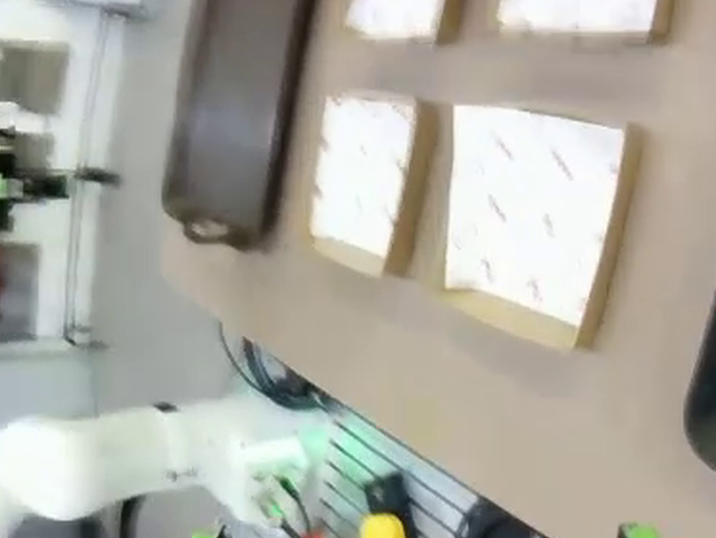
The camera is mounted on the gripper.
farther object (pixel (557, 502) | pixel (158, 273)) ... Pixel (158, 273).
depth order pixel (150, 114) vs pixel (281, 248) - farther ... Pixel (150, 114).
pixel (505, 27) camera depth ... 0.5 meters.
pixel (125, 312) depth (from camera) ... 3.5 meters.
